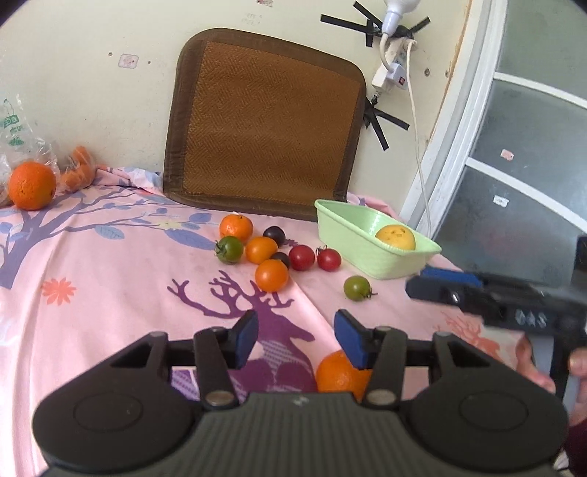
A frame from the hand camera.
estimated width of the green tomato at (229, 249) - 3 cm
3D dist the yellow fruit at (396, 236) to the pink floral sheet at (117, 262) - 35 cm
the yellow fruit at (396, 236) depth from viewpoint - 38 cm
